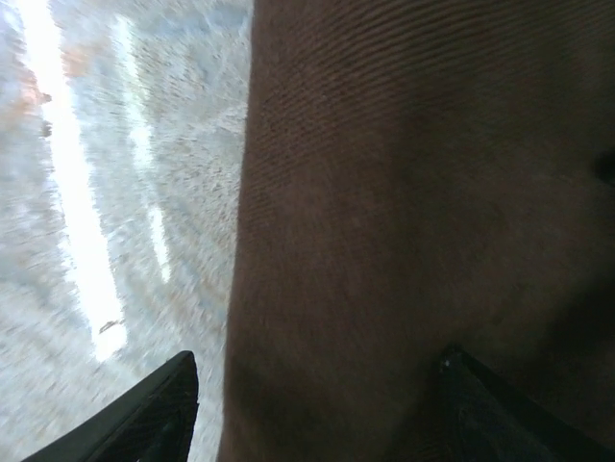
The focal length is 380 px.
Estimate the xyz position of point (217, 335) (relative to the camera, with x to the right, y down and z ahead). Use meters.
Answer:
(-0.031, 0.033, 0.122)

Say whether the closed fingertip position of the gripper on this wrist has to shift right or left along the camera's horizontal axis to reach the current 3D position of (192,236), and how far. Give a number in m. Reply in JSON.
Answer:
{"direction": "left", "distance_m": 0.037}

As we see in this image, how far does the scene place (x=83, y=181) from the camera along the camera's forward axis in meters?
0.104

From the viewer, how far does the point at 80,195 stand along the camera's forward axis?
0.343 ft

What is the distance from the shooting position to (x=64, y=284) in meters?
0.111

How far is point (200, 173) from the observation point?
0.107m

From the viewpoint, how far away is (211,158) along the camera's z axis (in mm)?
106

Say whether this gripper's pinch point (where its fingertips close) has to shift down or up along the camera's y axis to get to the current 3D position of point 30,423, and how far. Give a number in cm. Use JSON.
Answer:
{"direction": "down", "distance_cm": 2.8}

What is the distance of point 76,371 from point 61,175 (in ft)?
0.205

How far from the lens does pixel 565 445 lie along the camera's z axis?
0.054 metres

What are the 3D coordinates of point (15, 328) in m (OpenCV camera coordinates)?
(-0.089, 0.029, 0.113)

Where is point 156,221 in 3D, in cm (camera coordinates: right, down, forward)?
(-4.5, -0.3, 10.9)

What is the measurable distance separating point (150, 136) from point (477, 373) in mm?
99

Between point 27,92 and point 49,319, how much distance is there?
6.5 centimetres

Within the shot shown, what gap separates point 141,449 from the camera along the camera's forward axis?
6.7cm

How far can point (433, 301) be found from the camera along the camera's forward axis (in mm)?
91

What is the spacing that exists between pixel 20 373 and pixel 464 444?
13.0cm

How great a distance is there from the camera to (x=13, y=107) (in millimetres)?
96

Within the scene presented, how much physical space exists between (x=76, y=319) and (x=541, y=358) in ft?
0.440

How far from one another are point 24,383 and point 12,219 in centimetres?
5.4

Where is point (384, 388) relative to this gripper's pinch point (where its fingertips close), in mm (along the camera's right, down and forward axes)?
(17, 5, 0)

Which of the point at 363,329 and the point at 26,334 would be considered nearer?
the point at 363,329

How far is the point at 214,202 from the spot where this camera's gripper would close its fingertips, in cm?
5.5
